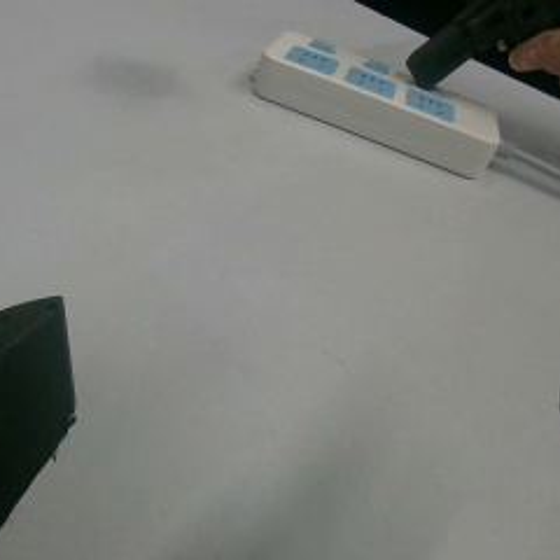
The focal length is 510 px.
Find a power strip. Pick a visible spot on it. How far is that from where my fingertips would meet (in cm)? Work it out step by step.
Where the fingertips would meet: at (314, 313), depth ~ 11.4 cm
Power strip: at (337, 87), depth ~ 32.4 cm
Forward = object depth - fingertip depth = 32.4 - 11.4 = 21.0 cm
Right of the fingertips ~ 3.3 cm
Down from the fingertips ~ -13.1 cm
Straight-line distance = sqrt(forward**2 + right**2 + down**2) = sqrt(21.0**2 + 3.3**2 + (-13.1)**2) = 25.0 cm
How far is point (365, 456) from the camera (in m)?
0.171
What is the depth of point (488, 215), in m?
0.309
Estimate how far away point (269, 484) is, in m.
0.156
